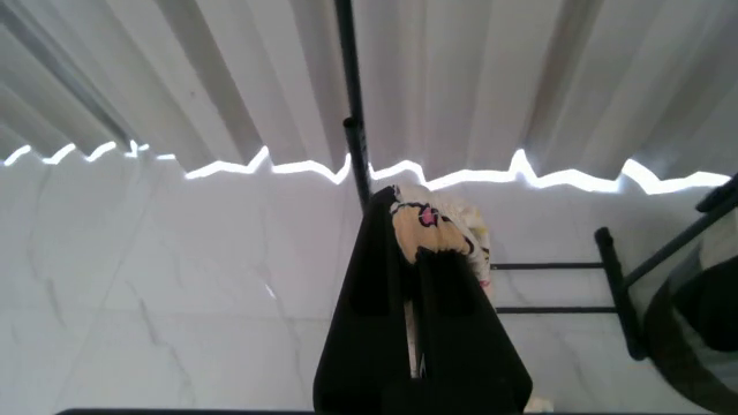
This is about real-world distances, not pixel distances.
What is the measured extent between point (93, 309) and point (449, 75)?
4.222 ft

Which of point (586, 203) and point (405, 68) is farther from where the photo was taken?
point (586, 203)

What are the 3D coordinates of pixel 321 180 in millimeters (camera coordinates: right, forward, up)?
(-160, 1361, 108)

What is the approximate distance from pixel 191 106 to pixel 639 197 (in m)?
1.49

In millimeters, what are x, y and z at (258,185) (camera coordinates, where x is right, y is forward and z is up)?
(-386, 1363, 92)

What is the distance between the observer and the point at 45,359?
3.599 feet

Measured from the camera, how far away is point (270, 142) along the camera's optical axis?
4.248 feet

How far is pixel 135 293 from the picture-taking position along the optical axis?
1.19 m

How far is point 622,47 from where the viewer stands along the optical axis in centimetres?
91.8

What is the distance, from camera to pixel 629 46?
35.98 inches

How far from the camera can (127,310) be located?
1.16 metres

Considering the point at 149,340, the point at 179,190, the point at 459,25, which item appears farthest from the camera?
the point at 179,190

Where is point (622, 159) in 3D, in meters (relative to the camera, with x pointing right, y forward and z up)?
(0.844, 1.224, 0.168)

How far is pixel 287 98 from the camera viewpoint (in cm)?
112.2

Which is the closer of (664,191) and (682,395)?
(682,395)

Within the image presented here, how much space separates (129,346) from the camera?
1103 millimetres

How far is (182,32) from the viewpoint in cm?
95.8

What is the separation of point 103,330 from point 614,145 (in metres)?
1.70

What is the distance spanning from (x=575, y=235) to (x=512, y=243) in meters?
0.21

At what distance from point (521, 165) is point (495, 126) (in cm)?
24.0

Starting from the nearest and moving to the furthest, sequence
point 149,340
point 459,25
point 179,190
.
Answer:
point 459,25 → point 149,340 → point 179,190

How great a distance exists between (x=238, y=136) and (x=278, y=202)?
264 mm

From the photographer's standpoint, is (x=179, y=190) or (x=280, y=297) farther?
(x=179, y=190)
